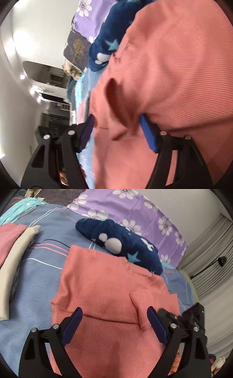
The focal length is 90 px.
Question: I need the depth offset of the purple flowered pillow @ [131, 212] relative to the white pompom @ [113, 245], please.
Answer: about 13.8 inches

Question: depth check: point [78, 310] vs the coral knit shirt @ [104, 287], which is farther
Answer: the coral knit shirt @ [104, 287]

Question: Where along the depth axis is point [90, 307], counting from the camera?
Answer: about 5.6 inches

Question: Point [159, 284] — depth?
Answer: about 12.1 inches

Question: Is point [79, 258] in excess of 20 inches from the lens? True or false?
Answer: false

Question: Using depth, how far is point [79, 258] from the coral knit shirt @ [104, 287]?
Answer: about 3.4 inches

